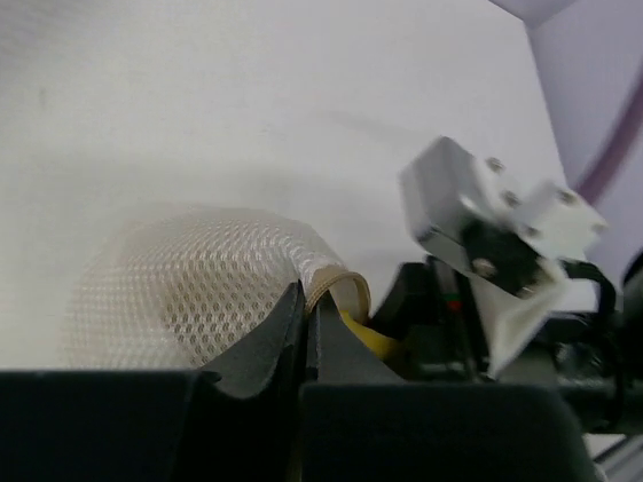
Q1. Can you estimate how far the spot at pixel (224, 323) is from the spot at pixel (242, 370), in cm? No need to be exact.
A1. My estimate is 9 centimetres.

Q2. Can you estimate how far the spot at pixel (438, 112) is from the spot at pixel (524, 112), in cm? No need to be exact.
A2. My estimate is 23 centimetres.

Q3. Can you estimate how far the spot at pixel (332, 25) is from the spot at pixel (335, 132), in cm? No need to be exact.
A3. My estimate is 13 centimetres.

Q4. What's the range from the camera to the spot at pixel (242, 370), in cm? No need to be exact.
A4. Approximately 8 centimetres.

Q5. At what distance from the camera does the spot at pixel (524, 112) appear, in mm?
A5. 699 millimetres, roughly.

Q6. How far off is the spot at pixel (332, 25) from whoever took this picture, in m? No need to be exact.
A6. It's 0.48 metres away.

